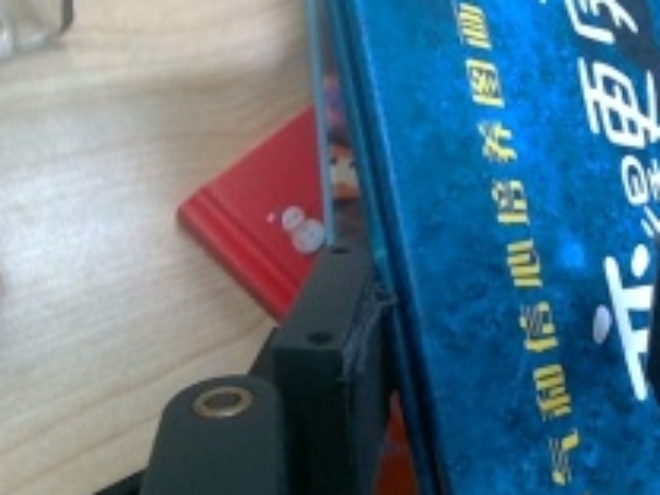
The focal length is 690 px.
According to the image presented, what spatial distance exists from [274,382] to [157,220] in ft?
0.41

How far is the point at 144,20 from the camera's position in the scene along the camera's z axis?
20.5cm

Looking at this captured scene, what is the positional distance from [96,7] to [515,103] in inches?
5.09

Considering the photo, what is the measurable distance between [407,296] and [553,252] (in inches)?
1.35

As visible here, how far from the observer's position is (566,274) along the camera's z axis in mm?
113

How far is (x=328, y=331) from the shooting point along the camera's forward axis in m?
0.08

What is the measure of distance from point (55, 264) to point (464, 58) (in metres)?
0.12

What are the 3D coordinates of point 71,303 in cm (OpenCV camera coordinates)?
(-6.2, 1.4, 18.2)

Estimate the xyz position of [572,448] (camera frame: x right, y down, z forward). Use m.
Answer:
(0.036, 0.030, 0.096)

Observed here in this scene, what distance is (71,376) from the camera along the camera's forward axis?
0.18 metres

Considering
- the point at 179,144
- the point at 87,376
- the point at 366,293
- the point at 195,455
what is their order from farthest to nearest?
the point at 179,144, the point at 87,376, the point at 366,293, the point at 195,455

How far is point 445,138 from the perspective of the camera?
4.07 inches

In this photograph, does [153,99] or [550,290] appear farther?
[153,99]

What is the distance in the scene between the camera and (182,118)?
0.20 meters

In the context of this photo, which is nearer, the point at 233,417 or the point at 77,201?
the point at 233,417

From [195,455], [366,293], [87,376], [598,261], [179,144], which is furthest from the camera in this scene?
[179,144]

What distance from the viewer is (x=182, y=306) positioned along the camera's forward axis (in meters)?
0.19

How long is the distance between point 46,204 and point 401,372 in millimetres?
126

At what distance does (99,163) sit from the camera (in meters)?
0.19

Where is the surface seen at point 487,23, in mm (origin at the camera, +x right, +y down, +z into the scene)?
(29, -42, 126)

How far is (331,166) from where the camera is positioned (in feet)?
0.62

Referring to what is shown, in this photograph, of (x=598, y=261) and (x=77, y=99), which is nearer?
(x=598, y=261)

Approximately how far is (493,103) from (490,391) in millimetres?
52
